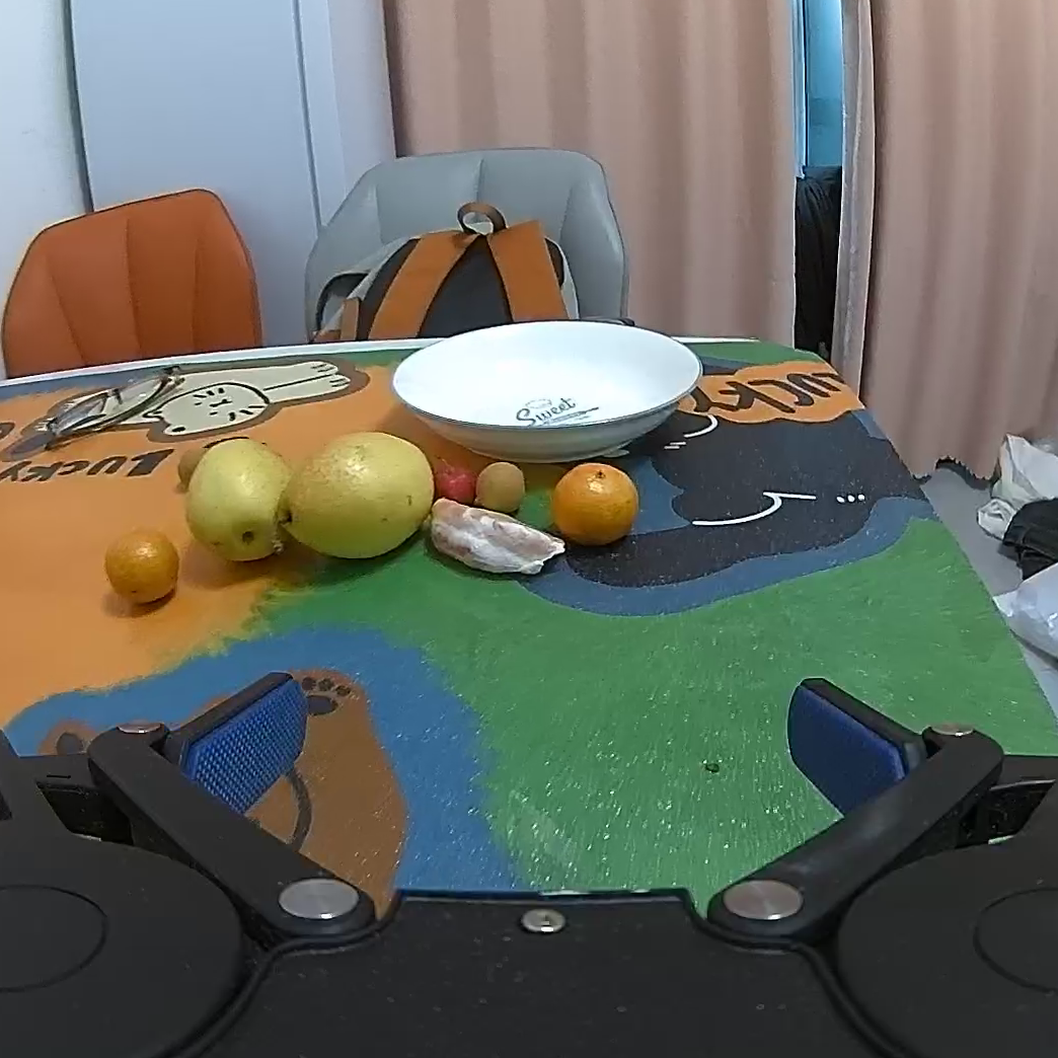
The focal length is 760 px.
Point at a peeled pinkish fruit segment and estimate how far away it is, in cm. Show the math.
Location: (489, 541)
Opposite edges: (430, 525), (549, 558)
Span in the image = sqrt((549 - 430)^2 + (558 - 525)^2) = 123 px
True span ≈ 6.2 cm
Distance = focal length * true span / span in the image = 760 * 6.2 / 123 = 38.3 cm
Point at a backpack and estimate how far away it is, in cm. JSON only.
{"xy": [483, 272], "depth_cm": 94.2}
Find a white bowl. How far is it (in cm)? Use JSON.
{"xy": [540, 390], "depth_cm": 54.5}
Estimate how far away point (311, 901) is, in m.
0.056
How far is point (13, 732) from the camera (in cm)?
26.3
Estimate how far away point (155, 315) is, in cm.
117.8
